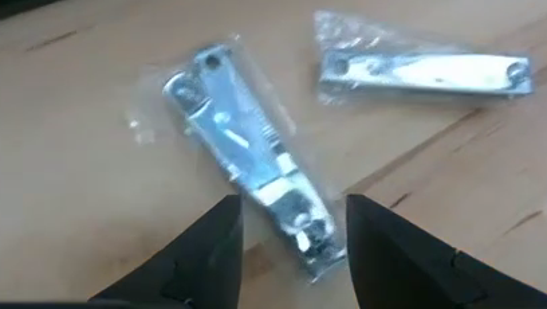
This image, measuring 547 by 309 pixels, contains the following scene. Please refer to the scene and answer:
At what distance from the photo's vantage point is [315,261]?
0.128 m

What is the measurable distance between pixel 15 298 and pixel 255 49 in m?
0.100

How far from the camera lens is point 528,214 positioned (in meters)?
0.165

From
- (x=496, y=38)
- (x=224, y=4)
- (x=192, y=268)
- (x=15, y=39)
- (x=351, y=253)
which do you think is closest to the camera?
(x=192, y=268)

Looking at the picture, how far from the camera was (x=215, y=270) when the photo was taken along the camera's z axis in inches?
2.69

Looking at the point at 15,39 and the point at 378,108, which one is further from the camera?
the point at 378,108

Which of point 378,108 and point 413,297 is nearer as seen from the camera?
point 413,297

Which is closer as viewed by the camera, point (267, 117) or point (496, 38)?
point (267, 117)

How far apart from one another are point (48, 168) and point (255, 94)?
6.5 cm

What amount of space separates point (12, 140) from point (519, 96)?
16.9 centimetres

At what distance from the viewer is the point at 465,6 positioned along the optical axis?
17.6cm

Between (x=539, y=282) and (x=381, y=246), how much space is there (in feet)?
0.368

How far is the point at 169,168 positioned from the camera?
128 mm

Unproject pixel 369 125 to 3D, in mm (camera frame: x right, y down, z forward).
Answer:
(33, -10, 152)

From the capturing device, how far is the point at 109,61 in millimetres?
129

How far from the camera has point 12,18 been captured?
0.123 meters

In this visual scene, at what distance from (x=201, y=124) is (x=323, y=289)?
0.206 ft

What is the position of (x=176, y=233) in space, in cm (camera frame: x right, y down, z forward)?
(-2.8, 2.3, 12.5)

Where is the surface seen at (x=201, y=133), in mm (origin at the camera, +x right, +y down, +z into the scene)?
(-22, -6, 130)

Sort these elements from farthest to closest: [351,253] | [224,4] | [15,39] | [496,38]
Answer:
[496,38] → [224,4] → [15,39] → [351,253]

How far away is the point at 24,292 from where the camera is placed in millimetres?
111

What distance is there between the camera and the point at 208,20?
141mm

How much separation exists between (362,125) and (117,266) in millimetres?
90
